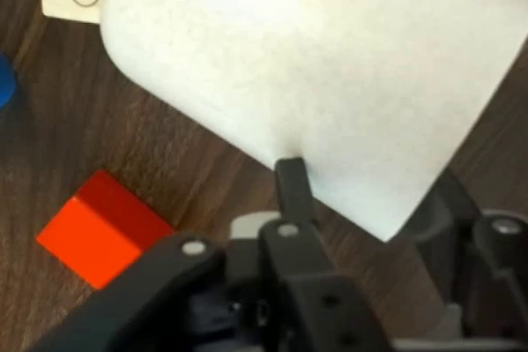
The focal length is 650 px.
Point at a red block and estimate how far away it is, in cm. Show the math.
Position in the image: (103, 230)
Edge pixels: (73, 270), (136, 197)
Size in the image = √((136 - 73)² + (270 - 197)²) = 96 px
Real size ≈ 3.8 cm
Depth = focal length · real size / size in the image = 650 · 3.8 / 96 = 25.7 cm
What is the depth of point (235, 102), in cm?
16.0
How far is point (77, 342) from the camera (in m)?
0.095
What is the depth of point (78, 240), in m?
0.259
